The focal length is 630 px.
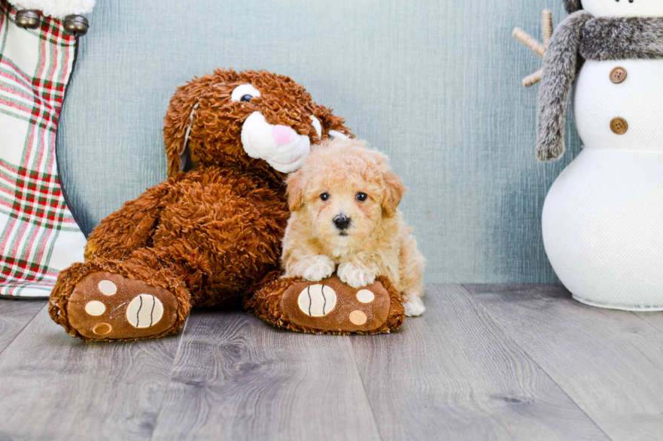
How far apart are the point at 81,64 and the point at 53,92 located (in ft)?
0.27

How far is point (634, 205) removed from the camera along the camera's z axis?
1.15 m

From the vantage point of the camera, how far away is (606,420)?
2.38 feet

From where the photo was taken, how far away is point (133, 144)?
4.45 ft

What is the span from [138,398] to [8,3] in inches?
36.9

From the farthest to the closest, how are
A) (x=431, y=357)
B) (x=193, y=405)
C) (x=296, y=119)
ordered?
1. (x=296, y=119)
2. (x=431, y=357)
3. (x=193, y=405)

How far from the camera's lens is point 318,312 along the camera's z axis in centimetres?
102

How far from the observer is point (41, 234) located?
130 cm

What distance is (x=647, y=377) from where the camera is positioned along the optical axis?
86cm

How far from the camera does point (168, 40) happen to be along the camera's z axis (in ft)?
4.39

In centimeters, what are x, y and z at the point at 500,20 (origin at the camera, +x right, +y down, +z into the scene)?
(37, -44, 138)

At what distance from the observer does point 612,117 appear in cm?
119

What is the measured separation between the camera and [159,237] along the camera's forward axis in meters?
1.14

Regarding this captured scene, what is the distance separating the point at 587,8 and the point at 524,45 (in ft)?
0.58

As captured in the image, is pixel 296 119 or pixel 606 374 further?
pixel 296 119

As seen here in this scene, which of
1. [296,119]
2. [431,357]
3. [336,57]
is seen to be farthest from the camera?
[336,57]

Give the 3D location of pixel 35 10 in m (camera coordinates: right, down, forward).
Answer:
(-0.60, -0.43, 1.27)

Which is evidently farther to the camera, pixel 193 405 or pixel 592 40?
pixel 592 40

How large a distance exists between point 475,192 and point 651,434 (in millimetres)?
776

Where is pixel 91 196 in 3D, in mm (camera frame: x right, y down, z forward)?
(-519, -52, 1363)

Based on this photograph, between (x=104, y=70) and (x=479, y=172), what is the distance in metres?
0.84

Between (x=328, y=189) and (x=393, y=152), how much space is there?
42 centimetres
